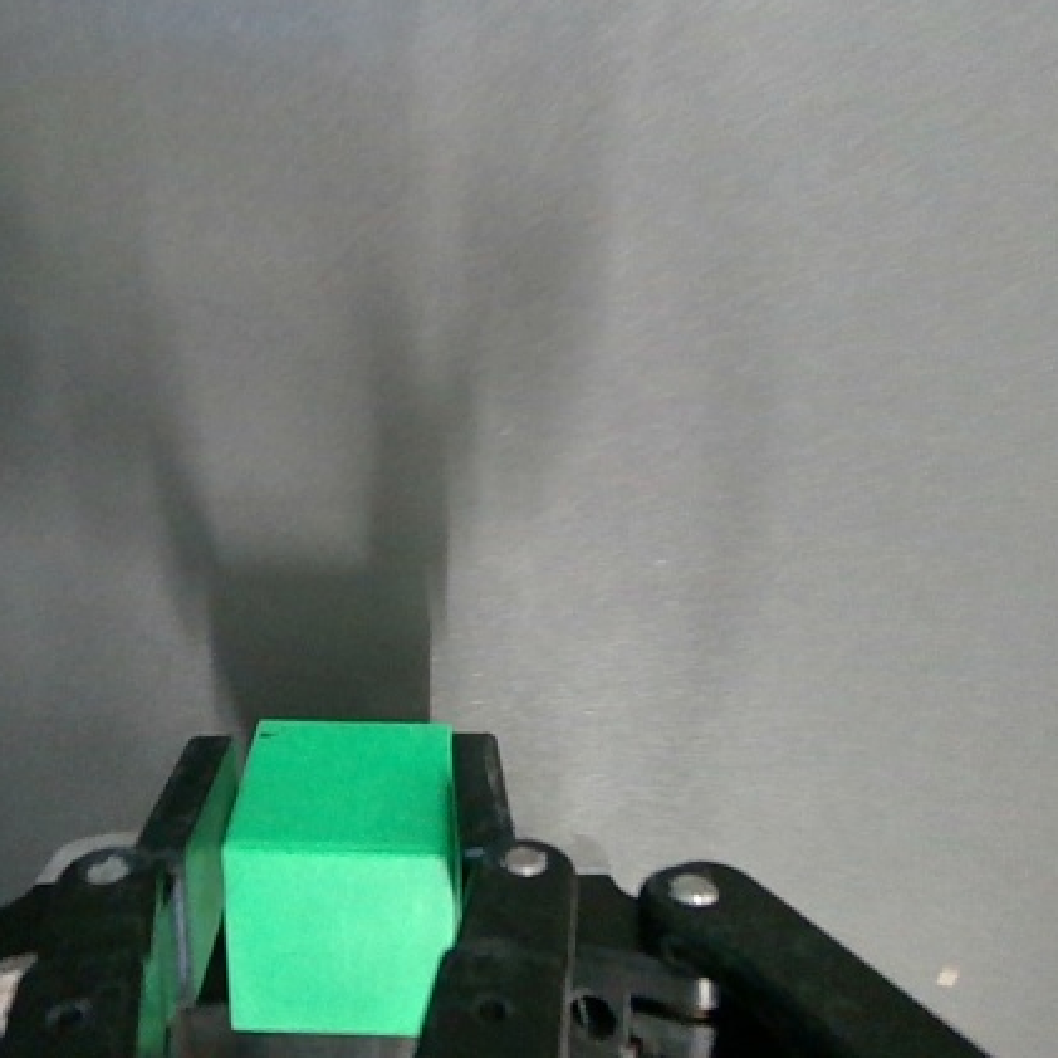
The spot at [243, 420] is 0.0 cm above the work surface.
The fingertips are 2.8 cm off the work surface.
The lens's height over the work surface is 16.9 cm.
